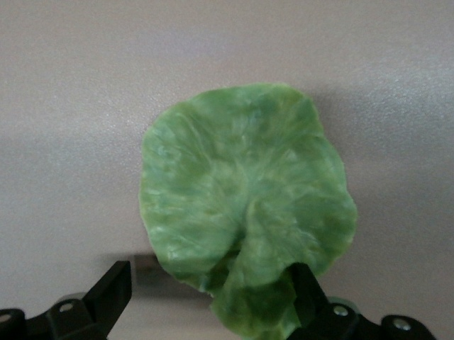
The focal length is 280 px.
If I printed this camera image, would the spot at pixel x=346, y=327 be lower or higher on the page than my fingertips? lower
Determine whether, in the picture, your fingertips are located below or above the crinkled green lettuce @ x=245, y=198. below
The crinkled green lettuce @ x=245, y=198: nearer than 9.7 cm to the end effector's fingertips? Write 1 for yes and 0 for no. 1
